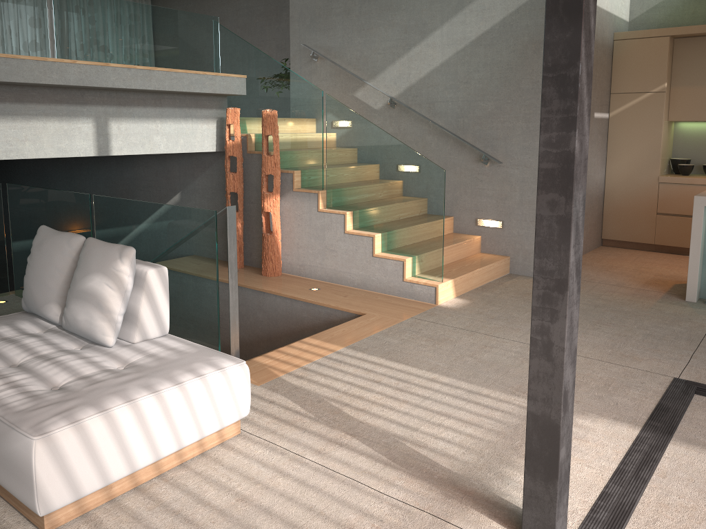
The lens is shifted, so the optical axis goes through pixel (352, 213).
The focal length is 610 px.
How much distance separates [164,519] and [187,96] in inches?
175

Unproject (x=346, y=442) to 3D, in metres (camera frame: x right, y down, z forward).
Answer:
(-0.03, 1.07, 2.84)

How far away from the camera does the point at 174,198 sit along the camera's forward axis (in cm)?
711

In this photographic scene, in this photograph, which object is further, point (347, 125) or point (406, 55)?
point (406, 55)

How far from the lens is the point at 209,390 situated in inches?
105

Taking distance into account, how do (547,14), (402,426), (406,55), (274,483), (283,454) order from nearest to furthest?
(547,14)
(274,483)
(283,454)
(402,426)
(406,55)

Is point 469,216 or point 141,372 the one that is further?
point 469,216

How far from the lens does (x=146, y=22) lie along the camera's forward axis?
5.45 meters

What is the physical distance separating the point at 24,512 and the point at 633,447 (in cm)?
257

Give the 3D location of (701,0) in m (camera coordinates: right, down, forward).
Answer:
(4.08, -2.50, 7.14)

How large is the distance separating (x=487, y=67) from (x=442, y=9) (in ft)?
2.64

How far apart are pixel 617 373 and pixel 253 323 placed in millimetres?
3215

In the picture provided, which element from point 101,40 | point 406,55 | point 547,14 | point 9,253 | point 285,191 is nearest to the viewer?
point 547,14

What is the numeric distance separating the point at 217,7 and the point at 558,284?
11.7 metres

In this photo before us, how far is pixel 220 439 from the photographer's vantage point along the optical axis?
110 inches

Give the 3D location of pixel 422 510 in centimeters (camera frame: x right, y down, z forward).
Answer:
(27, 114, 234)

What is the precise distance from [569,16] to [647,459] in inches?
78.2

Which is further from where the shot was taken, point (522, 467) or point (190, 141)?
point (190, 141)

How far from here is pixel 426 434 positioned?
2914mm

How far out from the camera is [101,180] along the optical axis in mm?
8055

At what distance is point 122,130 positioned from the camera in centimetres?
545

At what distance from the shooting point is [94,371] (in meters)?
2.68

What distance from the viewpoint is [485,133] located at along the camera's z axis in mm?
6139
